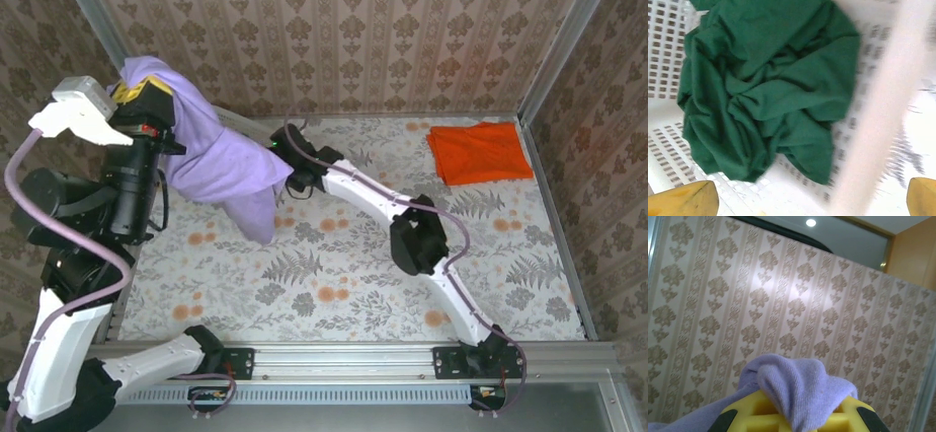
Expressed in the hand's own frame, the displacement to the crumpled dark green t-shirt located at 765,69 is 0.043 m left, 0.001 m up and 0.152 m forward.
To aim the arm at the white lattice basket located at 655,45, jog it 0.206 m left and 0.004 m up.
From the look of it, the white lattice basket located at 655,45 is 0.316 m from the camera.
